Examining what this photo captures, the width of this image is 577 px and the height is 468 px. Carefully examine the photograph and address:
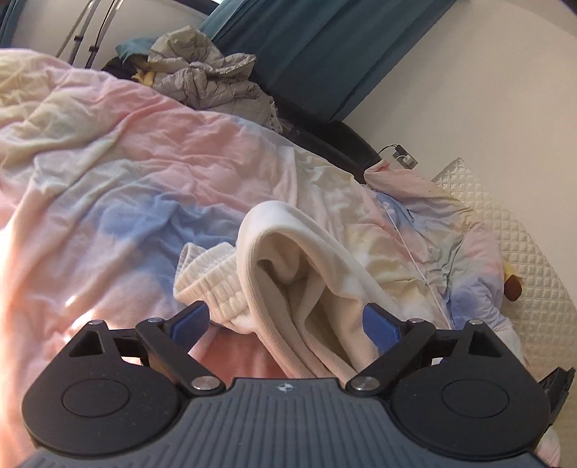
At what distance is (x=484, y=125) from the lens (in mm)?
1111

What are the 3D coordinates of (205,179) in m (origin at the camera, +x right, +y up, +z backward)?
(-0.127, 0.097, -0.409)

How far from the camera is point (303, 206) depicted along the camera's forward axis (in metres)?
0.569

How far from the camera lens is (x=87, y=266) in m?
0.188

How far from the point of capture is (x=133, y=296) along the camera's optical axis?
0.672 feet

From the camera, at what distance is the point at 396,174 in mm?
1001

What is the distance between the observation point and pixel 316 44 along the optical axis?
1.379 m

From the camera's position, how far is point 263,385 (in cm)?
6.0

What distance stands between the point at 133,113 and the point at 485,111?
1.682 m

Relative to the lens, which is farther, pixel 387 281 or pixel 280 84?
pixel 280 84

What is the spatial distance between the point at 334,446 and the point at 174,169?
402 millimetres

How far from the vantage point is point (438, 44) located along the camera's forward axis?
133.5 centimetres

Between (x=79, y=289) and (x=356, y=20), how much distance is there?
1973 mm

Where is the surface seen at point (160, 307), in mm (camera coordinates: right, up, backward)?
(-112, -60, -219)

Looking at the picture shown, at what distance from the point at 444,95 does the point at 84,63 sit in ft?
6.567

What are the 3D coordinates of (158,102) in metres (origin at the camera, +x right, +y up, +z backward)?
(-0.245, 0.268, -0.432)

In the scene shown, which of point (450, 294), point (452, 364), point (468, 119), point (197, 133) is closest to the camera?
point (452, 364)

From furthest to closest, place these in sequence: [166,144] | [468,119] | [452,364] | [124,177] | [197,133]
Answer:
[468,119], [197,133], [166,144], [124,177], [452,364]

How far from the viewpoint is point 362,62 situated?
61.79 inches

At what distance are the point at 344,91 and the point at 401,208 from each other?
1.227 metres

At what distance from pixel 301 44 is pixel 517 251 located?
162.6 centimetres

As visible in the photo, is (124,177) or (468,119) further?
(468,119)
